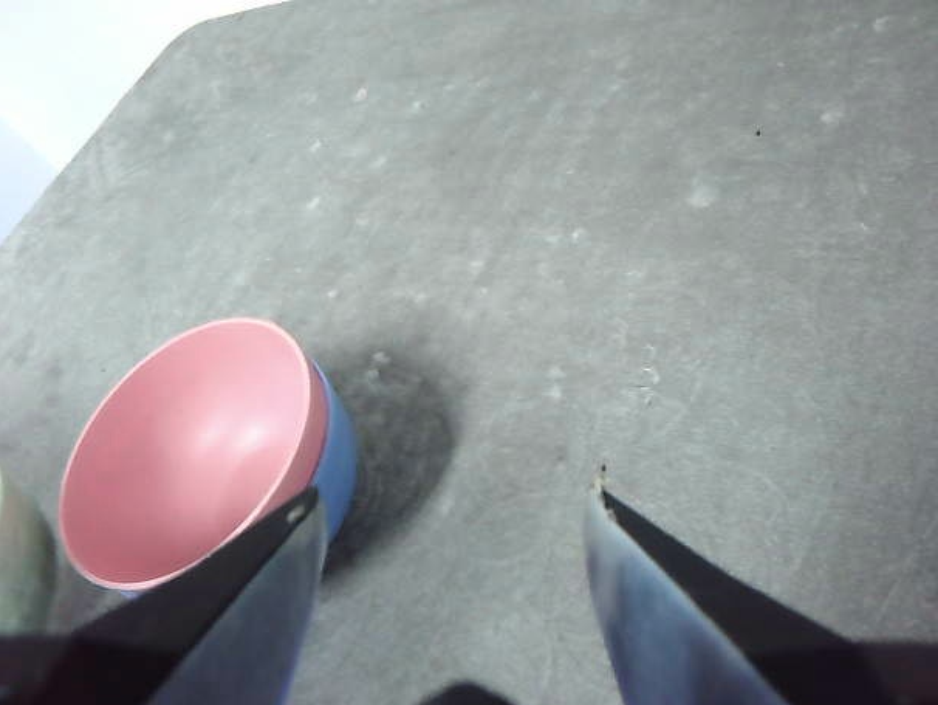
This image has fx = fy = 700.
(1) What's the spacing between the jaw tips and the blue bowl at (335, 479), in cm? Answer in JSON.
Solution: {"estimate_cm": 22.4}
